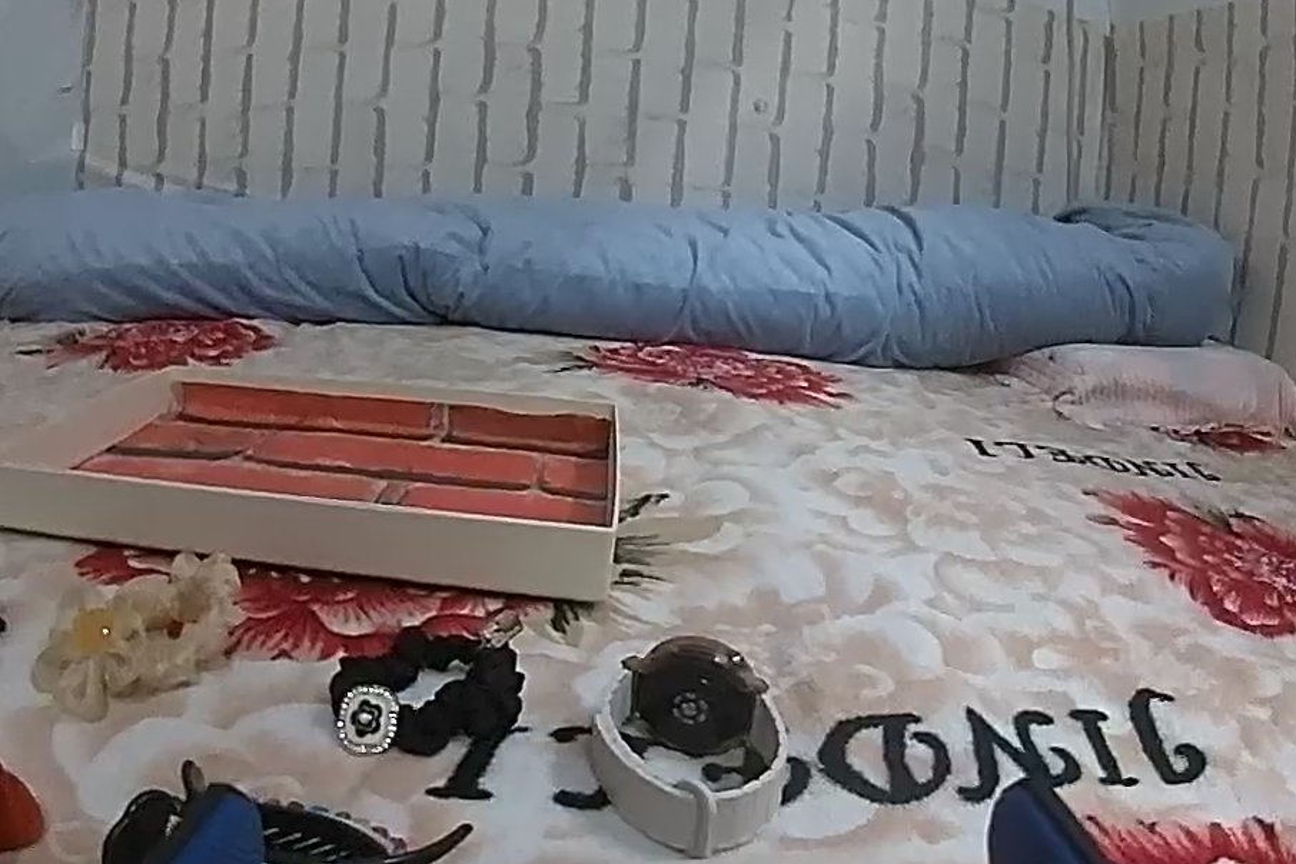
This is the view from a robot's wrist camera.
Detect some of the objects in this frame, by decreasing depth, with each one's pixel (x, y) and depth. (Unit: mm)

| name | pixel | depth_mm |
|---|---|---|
| white wristwatch | [697, 697] | 287 |
| black braided bracelet | [482, 707] | 282 |
| beige scrunchie | [150, 635] | 272 |

